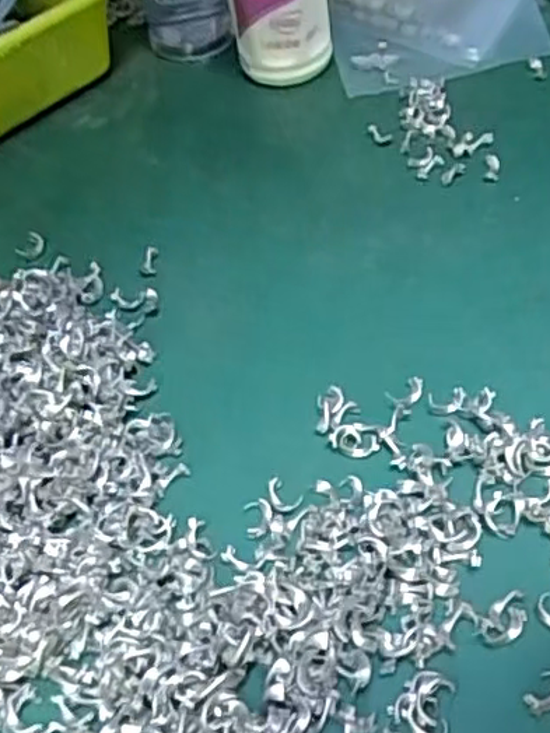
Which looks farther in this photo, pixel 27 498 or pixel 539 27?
pixel 539 27

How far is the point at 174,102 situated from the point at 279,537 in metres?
0.362

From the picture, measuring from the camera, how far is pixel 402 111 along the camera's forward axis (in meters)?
0.549

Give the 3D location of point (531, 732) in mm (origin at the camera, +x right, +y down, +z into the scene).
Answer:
(95, 136, 289)

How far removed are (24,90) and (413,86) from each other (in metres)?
0.274

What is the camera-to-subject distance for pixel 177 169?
546 mm

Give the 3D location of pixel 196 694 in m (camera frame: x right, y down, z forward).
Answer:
(-0.030, 0.125, 0.309)

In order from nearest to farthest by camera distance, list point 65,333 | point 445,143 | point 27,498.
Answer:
point 27,498
point 65,333
point 445,143

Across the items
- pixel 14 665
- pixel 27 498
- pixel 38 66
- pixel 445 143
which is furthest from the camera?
pixel 38 66

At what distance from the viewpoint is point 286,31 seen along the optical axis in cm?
55.9

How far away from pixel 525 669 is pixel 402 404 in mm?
137

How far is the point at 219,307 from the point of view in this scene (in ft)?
1.526

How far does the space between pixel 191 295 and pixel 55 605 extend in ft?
0.629

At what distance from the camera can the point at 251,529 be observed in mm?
362

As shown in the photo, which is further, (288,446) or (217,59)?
(217,59)

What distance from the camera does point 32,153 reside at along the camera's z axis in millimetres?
571

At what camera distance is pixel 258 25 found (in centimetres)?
56.0

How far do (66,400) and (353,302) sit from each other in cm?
16.2

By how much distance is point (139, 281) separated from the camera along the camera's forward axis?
476mm

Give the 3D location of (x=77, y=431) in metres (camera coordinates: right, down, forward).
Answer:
(-0.093, 0.031, 0.393)

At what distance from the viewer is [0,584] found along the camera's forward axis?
0.348 meters

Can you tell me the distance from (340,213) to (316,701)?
296 millimetres

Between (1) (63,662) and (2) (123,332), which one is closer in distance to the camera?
(1) (63,662)
